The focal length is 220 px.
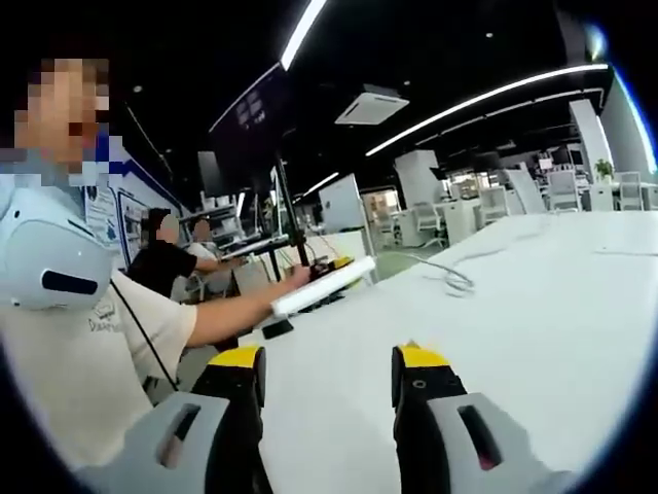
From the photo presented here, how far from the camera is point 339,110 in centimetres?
299.8

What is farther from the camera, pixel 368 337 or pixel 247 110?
pixel 247 110

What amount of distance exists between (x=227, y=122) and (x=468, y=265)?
1.163 m

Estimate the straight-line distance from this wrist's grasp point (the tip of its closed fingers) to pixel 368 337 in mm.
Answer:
155

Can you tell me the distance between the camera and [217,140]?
0.951 m

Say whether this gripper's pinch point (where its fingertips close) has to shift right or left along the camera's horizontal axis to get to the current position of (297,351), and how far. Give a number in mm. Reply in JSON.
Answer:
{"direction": "left", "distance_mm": 52}

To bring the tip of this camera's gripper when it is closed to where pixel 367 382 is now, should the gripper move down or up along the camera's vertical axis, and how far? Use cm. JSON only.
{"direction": "down", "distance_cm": 7.3}

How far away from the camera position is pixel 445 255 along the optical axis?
522 mm

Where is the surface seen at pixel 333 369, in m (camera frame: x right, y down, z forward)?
(0.006, 0.131, 0.213)

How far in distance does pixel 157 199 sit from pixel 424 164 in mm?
6481

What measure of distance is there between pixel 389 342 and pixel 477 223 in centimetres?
397.1

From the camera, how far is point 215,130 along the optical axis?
93.6 centimetres

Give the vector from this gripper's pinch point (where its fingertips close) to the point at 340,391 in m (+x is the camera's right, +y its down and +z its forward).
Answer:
(0.001, 0.080, 0.048)

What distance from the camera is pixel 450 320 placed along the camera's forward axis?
23.9cm

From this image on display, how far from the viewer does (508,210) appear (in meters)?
2.406

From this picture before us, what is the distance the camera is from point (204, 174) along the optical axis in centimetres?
120.6

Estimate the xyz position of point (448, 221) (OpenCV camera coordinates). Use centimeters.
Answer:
(204.1, -48.8, 324.4)

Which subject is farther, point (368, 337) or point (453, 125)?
point (453, 125)

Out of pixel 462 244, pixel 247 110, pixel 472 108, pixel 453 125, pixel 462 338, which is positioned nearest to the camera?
pixel 462 338

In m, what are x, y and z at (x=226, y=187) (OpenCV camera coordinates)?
(-0.673, -0.416, 1.283)

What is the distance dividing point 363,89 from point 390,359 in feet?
10.701

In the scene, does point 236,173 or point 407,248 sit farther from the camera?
point 407,248

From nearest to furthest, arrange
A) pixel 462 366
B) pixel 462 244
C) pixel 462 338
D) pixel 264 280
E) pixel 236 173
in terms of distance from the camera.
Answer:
pixel 462 366, pixel 462 338, pixel 462 244, pixel 236 173, pixel 264 280

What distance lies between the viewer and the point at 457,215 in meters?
3.082

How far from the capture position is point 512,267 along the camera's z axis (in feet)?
1.018

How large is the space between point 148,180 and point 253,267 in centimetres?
290.7

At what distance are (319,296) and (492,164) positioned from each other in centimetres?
423.5
